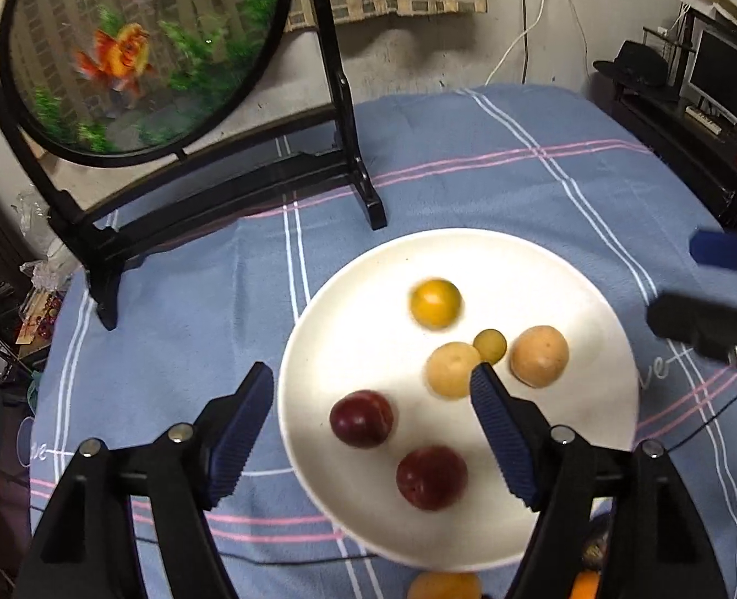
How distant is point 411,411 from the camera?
0.225m

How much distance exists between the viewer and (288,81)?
788 mm

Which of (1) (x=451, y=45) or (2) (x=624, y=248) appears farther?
(1) (x=451, y=45)

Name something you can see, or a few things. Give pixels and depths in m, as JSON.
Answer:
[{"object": "desk", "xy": [481, 177], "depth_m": 0.340}, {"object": "round goldfish screen", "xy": [145, 39], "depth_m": 0.172}, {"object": "white plate", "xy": [349, 303], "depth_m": 0.262}, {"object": "orange-yellow fruit", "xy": [435, 303], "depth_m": 0.236}, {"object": "tan-orange fruit", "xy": [540, 357], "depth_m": 0.204}, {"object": "pale yellow fruit", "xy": [452, 370], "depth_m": 0.209}]

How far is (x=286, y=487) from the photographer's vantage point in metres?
0.208

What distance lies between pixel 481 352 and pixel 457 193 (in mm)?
186

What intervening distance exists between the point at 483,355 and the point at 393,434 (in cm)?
8.1

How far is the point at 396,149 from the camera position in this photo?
390mm

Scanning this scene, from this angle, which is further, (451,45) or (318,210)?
(451,45)

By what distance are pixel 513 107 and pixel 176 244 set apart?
50.1 cm

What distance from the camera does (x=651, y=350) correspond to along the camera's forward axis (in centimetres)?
21.0

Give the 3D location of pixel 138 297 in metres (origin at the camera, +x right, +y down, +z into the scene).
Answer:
(-0.266, 0.001, 0.326)

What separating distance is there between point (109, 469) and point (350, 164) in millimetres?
338

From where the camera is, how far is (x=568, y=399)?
208 millimetres

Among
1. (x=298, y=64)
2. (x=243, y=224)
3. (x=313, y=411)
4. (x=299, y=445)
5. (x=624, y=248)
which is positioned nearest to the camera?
(x=299, y=445)

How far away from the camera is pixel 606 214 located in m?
0.285

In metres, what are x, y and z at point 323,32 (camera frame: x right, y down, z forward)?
(-0.040, -0.231, 0.225)

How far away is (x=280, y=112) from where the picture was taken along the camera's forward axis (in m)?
0.865
